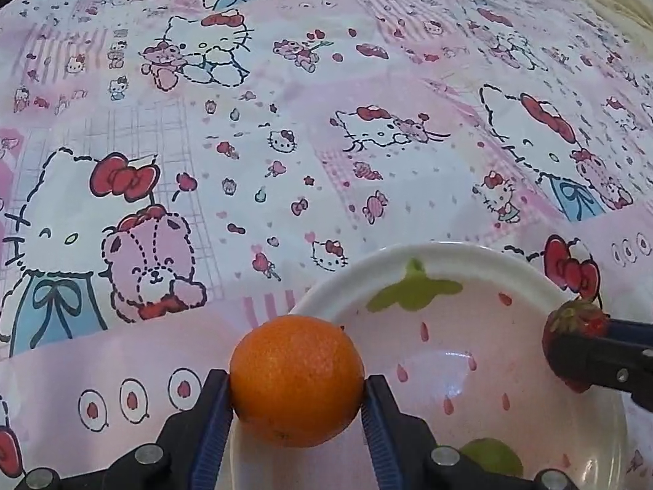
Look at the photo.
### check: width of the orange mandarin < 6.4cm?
Yes.

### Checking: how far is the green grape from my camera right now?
13.4cm.

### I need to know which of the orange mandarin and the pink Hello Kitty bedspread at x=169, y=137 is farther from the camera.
The pink Hello Kitty bedspread.

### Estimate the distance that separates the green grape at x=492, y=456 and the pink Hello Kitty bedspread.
24.1cm.

